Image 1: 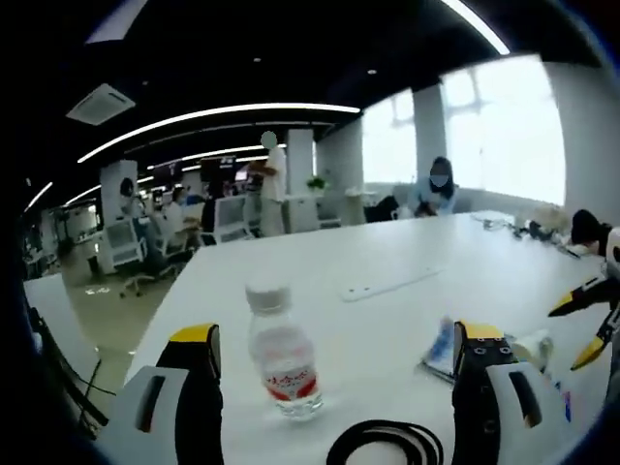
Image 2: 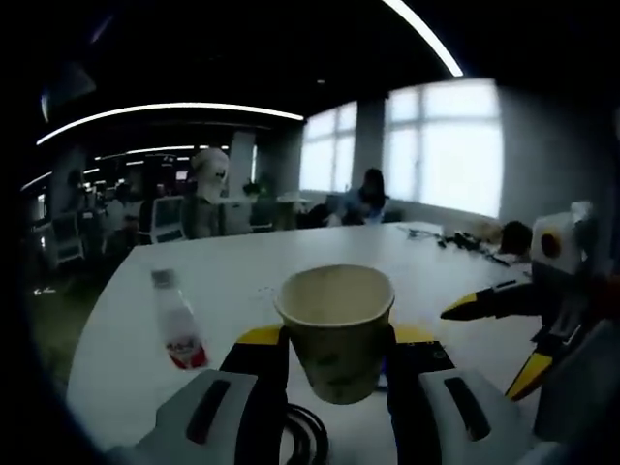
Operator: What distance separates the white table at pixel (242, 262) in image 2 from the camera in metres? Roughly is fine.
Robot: Approx. 0.6 m.
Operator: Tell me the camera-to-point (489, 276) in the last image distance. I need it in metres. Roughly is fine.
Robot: Approx. 0.6 m.
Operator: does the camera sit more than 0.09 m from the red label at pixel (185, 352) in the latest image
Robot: Yes.
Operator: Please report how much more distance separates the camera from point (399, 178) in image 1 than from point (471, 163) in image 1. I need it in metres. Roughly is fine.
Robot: Approx. 1.4 m.
